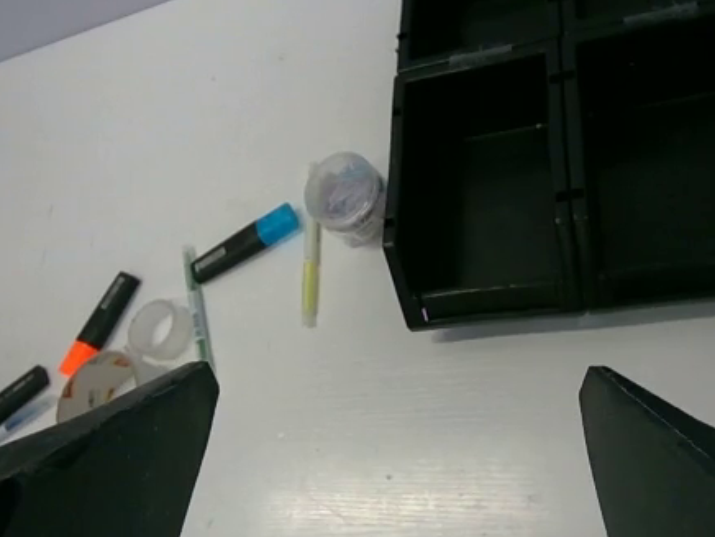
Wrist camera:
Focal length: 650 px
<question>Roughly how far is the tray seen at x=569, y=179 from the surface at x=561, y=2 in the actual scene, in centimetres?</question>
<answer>It's about 14 centimetres.</answer>
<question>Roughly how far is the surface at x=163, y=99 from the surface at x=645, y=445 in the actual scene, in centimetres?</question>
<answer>It's about 69 centimetres.</answer>
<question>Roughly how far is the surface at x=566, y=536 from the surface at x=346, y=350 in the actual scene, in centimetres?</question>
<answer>It's about 20 centimetres.</answer>
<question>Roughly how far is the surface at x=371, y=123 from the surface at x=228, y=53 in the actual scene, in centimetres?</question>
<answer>It's about 22 centimetres.</answer>
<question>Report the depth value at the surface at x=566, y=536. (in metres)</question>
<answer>0.37 metres, roughly.</answer>
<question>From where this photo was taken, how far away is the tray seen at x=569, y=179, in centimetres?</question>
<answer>I'd estimate 38 centimetres.</answer>
